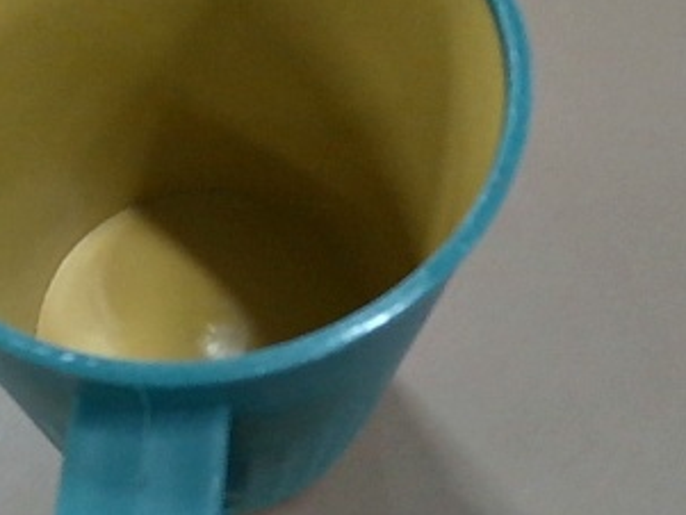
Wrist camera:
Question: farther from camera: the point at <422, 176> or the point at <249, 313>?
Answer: the point at <249, 313>

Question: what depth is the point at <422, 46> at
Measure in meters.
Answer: 0.133 m

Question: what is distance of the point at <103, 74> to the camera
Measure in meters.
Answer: 0.151 m

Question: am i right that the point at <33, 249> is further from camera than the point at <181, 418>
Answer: yes

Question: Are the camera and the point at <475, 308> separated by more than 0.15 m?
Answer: yes

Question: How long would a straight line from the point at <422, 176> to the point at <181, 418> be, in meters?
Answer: 0.067 m

